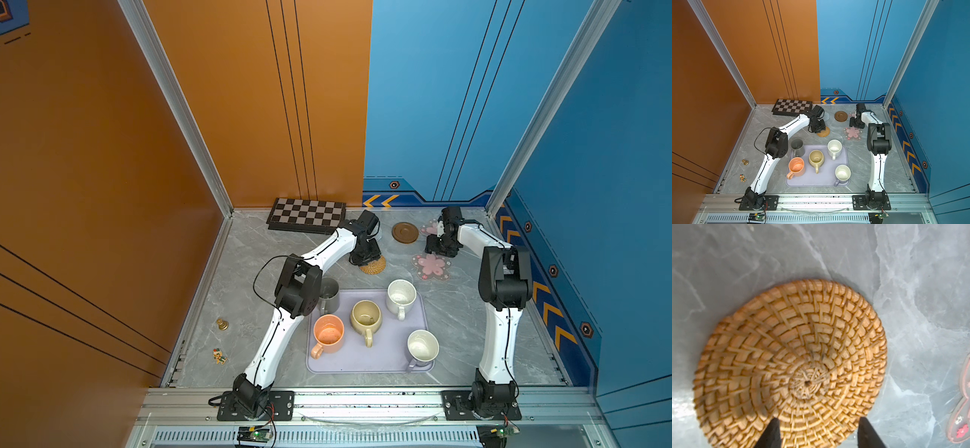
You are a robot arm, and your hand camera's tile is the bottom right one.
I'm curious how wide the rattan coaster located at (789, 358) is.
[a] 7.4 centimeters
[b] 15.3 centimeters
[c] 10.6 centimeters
c
